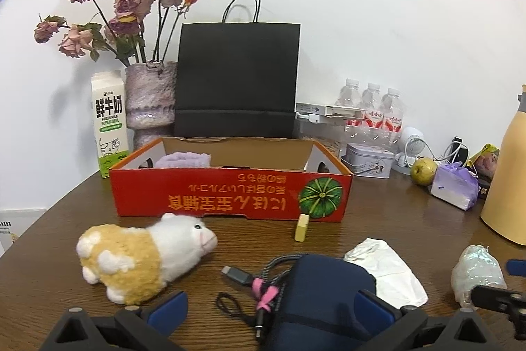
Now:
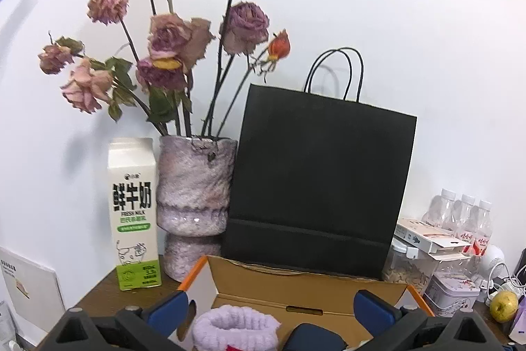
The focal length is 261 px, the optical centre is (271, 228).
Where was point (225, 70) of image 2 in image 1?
[163, 17]
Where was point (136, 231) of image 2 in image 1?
[113, 130]
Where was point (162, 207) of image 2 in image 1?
[129, 112]
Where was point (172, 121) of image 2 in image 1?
[132, 56]
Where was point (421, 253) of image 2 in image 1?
[322, 118]
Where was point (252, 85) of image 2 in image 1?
[183, 24]
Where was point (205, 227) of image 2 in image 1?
[159, 119]
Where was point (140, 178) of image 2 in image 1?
[114, 94]
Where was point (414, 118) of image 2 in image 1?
[298, 25]
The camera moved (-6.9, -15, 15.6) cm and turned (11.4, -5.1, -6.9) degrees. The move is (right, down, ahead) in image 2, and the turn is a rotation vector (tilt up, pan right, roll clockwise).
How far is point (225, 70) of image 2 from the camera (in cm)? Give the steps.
Match in image 1: (163, 17)
Lens distortion: too large to triangulate
Depth ~ 28.4 cm
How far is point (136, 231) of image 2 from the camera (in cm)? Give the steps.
Match in image 1: (113, 130)
Lens distortion: too large to triangulate
Depth ~ 34.8 cm
